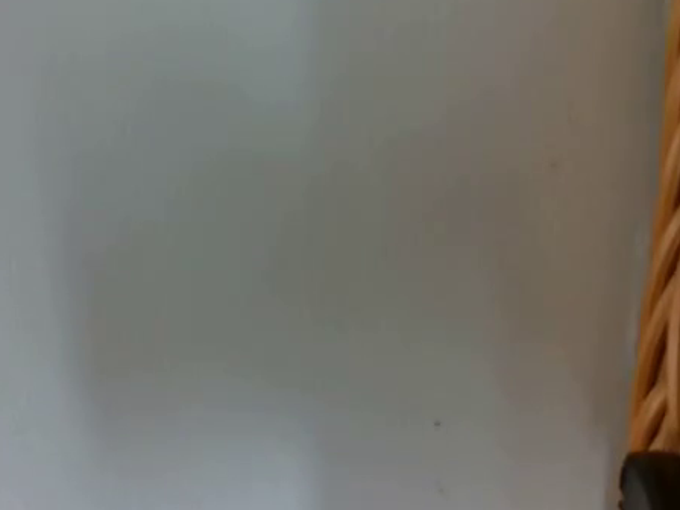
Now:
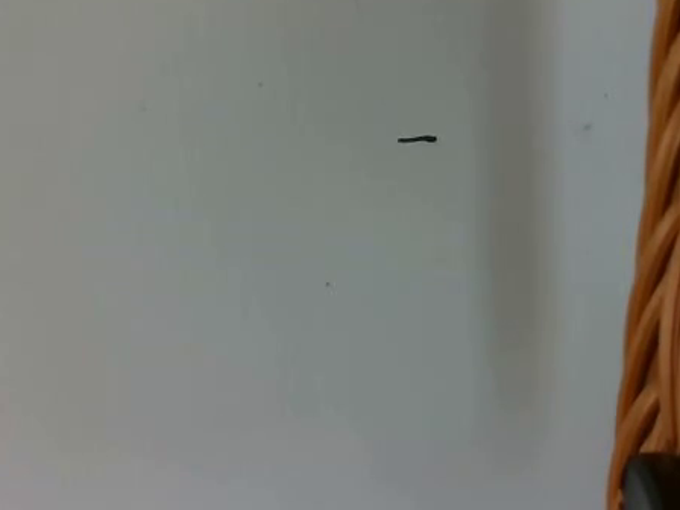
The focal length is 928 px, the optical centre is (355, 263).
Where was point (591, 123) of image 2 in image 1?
out of view
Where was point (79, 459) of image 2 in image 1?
out of view
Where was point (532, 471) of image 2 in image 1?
out of view
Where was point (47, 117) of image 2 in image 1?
out of view
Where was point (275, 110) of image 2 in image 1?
out of view
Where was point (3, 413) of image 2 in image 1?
out of view
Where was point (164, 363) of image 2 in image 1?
out of view
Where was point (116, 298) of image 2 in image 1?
out of view
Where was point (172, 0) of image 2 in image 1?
out of view
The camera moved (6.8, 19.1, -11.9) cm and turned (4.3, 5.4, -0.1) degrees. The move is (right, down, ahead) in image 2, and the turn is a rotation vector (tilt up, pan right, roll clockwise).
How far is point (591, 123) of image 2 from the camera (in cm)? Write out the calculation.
In image 1: out of view, so can't triangulate
Depth: about 33.9 cm
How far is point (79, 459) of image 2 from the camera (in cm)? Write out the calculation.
In image 1: out of view, so can't triangulate
Depth: about 28.3 cm
